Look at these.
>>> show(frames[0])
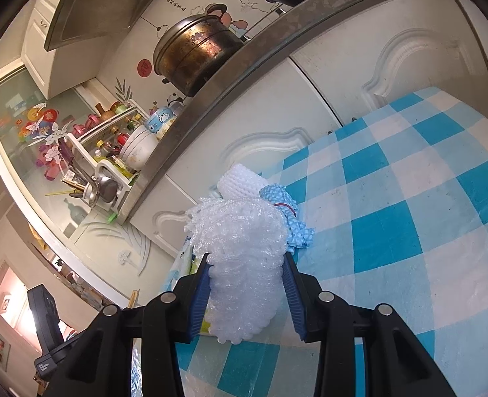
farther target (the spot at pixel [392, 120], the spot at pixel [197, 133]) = the spot at pixel [197, 133]
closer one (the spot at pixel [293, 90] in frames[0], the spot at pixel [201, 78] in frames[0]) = the spot at pixel [293, 90] in frames[0]
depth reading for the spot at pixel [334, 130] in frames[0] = 0.33 meters
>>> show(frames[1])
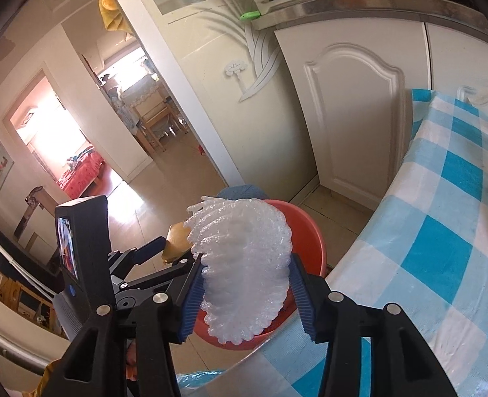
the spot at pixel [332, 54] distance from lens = 0.36 meters
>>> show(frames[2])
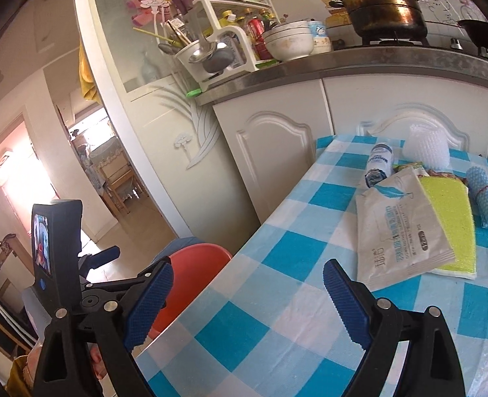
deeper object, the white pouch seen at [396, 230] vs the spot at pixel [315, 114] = the spot at pixel [315, 114]
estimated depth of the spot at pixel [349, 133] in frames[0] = 0.28 meters
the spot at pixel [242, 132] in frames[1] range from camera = 0.62 meters
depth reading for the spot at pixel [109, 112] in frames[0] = 0.72 meters
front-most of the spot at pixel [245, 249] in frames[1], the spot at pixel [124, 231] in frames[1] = the spot at pixel [245, 249] in frames[1]
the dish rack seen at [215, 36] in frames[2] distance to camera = 0.44 meters
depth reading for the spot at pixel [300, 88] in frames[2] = 0.43 meters
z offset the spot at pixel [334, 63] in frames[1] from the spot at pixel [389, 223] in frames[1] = 0.24 meters
